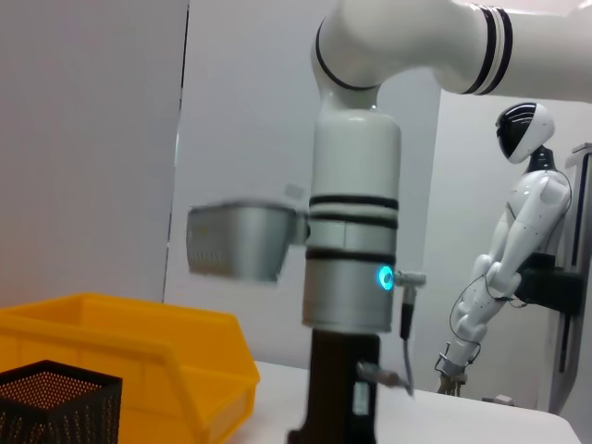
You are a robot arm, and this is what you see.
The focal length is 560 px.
- Could you estimate how far the point at (x=510, y=296) is from the camera? (Unit: metres)
- About 1.9 m from the camera.
- Work out how far the point at (x=504, y=394) is from the camera's viewpoint. (Unit: metres)
- The point at (x=504, y=394) sits about 2.4 m away.
- Which is the more faraway one, the point at (x=89, y=239) or the point at (x=492, y=218)?
- The point at (x=492, y=218) is the more distant one.
- Give the depth of the point at (x=59, y=337) relative to the camera. (Unit: metres)
- Close to 0.5 m.
- I need the actual distance from the point at (x=492, y=218) to the point at (x=504, y=394), not the on-screen one. (Unit: metres)
- My estimate is 0.8 m.
- How much further from the camera does the point at (x=521, y=347) appear to be than the point at (x=173, y=360)? (Unit: metres)
- The gap is 2.0 m.
